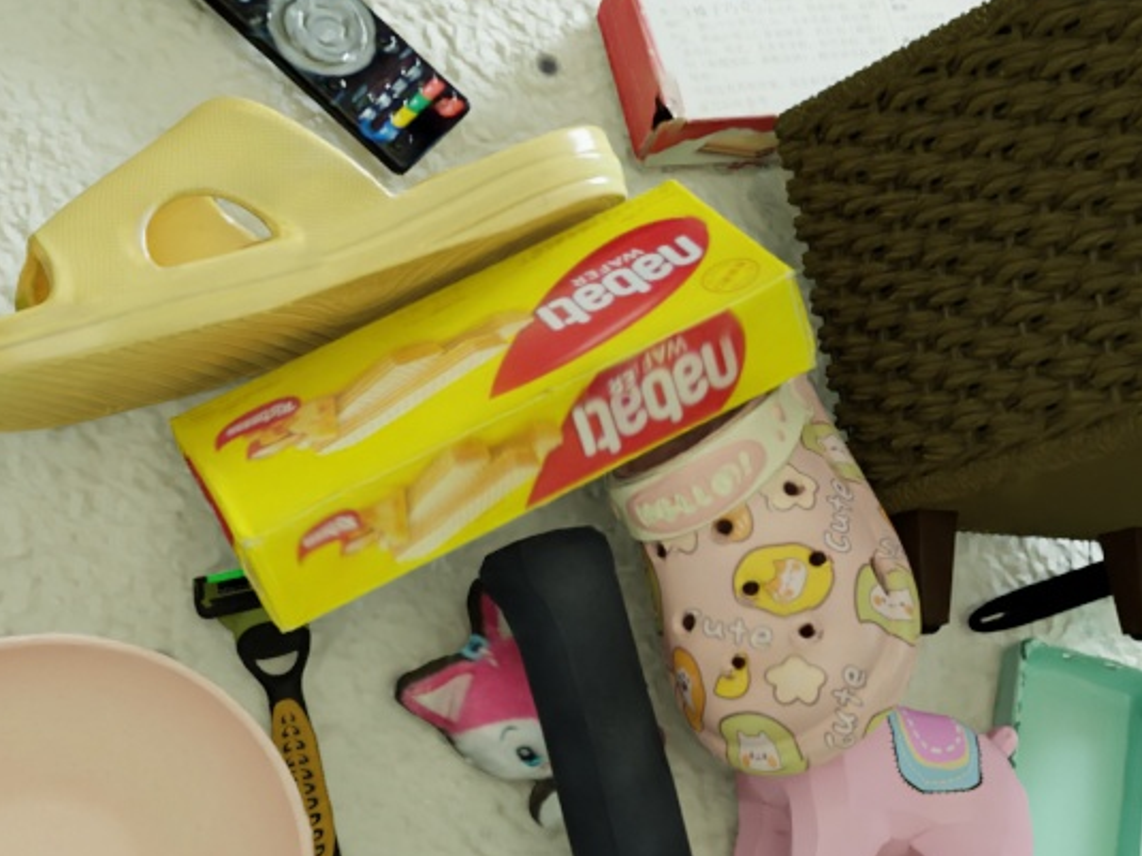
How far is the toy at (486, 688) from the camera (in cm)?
68.6
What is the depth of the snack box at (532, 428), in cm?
65.8
